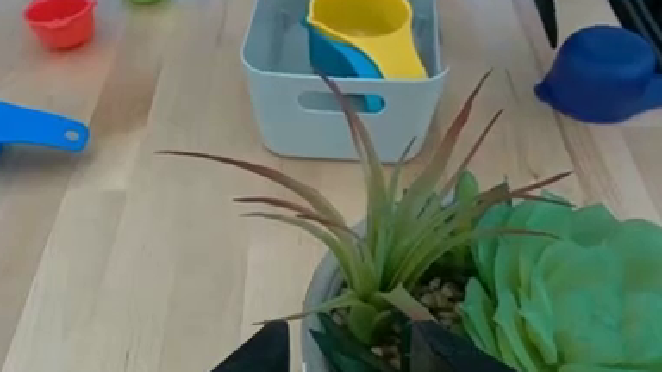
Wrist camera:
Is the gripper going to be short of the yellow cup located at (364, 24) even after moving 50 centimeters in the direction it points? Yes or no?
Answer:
No
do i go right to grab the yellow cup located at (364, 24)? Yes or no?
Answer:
Yes
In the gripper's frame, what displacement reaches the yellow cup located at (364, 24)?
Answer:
Right by 4.3 centimeters / up by 6.9 centimeters / forward by 38.4 centimeters
